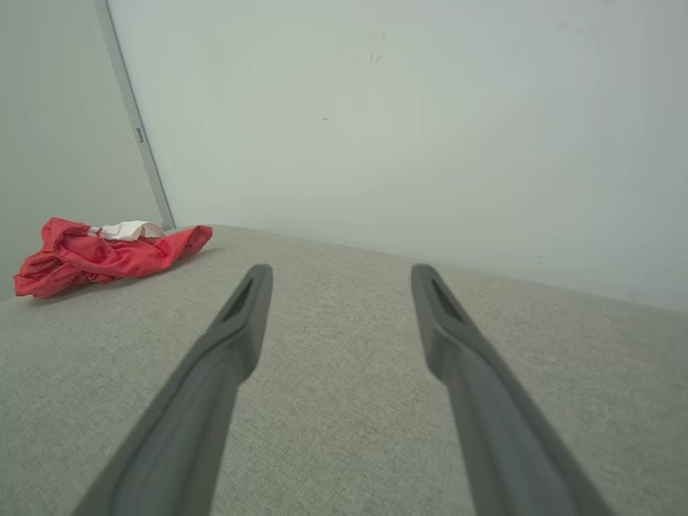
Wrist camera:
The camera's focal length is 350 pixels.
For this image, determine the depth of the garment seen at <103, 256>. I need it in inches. 17.1 in
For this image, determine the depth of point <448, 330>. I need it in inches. 3.1 in
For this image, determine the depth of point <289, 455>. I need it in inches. 8.6 in
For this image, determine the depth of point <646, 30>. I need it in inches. 14.9 in
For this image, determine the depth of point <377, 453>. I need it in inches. 8.4 in
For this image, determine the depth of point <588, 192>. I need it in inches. 18.8 in
